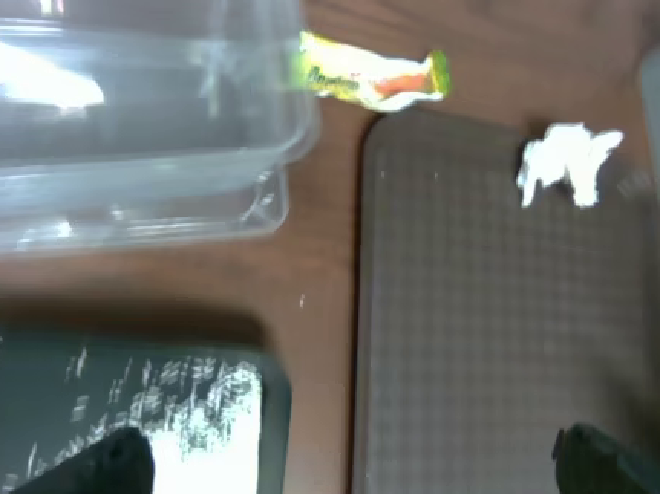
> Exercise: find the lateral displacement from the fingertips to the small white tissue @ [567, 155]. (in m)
right by 0.177
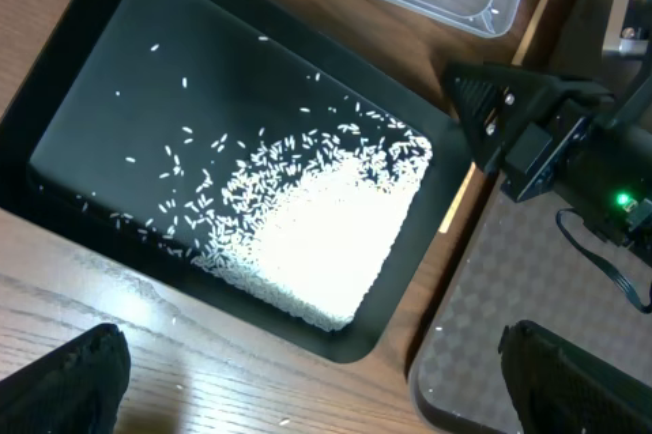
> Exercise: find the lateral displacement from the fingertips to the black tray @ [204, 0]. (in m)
left by 0.074
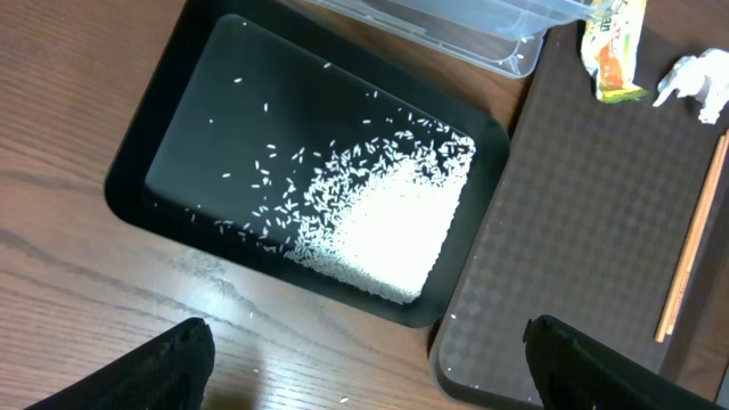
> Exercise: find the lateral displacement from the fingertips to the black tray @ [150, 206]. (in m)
left by 0.172
